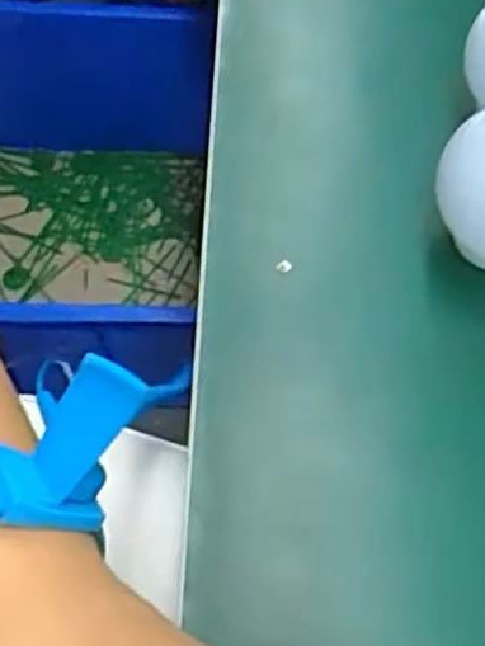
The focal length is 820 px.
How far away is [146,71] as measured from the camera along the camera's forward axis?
101.9cm

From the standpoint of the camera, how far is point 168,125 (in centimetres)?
109.6

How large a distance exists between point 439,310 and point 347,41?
134mm

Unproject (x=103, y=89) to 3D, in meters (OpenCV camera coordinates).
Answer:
(-0.185, -0.311, 1.068)

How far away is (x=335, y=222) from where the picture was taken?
332 millimetres

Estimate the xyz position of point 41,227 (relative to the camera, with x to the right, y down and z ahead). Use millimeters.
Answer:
(-272, -131, 1120)

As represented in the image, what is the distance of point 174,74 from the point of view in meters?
1.009

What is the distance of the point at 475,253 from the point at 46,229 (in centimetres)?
89.6

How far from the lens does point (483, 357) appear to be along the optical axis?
32.7cm

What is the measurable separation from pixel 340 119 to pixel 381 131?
19mm

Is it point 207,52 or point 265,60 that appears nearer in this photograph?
point 265,60

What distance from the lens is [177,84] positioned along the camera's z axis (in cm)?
102.2

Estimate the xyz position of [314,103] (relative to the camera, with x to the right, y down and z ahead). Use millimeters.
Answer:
(32, -97, 352)

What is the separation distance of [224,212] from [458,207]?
96 millimetres

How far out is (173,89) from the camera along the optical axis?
1.034m

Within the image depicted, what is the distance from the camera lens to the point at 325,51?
36.3 cm

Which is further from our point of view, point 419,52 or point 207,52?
point 207,52

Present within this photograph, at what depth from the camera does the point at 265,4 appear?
381mm

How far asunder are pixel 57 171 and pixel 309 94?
0.859m

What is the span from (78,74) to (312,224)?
0.808 metres
